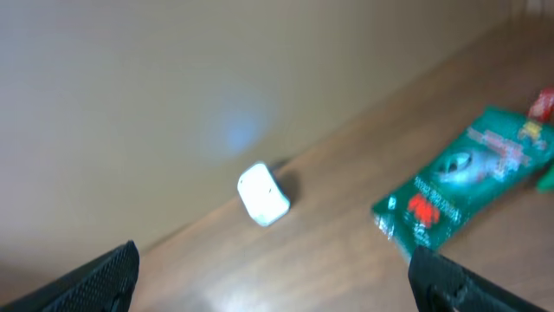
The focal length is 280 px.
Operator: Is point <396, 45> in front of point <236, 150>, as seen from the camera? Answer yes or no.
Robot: yes
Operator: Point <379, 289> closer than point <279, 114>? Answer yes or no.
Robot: yes
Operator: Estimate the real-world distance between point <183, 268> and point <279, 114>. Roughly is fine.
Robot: ~52 cm
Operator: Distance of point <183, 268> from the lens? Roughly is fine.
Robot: ~81 cm
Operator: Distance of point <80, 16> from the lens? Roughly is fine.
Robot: ~49 cm
